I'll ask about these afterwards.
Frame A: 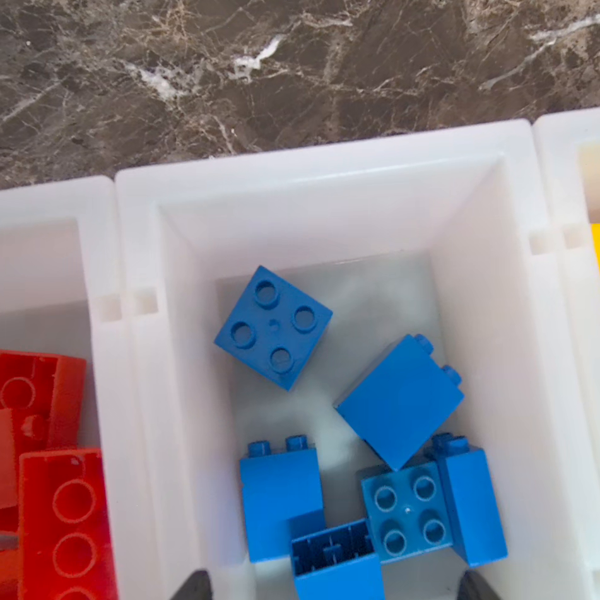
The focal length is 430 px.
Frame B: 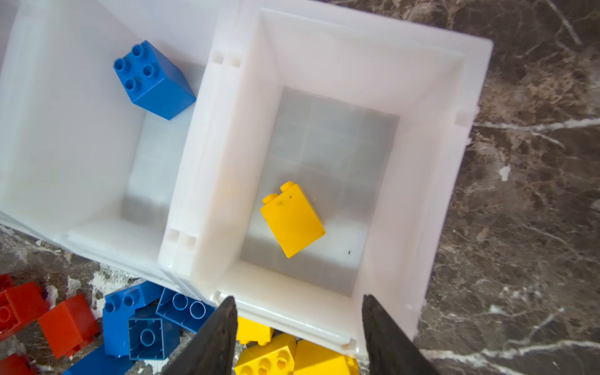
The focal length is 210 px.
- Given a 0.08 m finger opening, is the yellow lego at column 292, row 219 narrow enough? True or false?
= true
